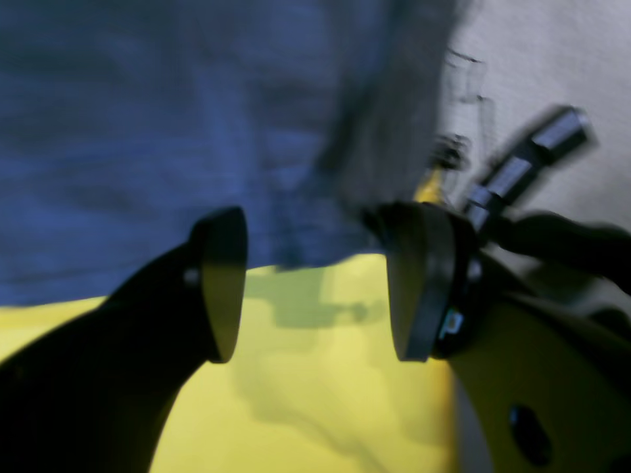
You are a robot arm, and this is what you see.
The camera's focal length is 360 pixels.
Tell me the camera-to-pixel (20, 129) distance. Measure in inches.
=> 6.8 inches.
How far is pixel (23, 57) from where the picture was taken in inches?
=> Close to 6.3 inches.
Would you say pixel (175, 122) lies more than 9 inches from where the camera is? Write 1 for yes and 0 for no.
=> 0
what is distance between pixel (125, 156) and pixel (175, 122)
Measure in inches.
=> Estimated: 1.2 inches.
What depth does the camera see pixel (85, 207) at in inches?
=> Roughly 7.3 inches from the viewpoint.
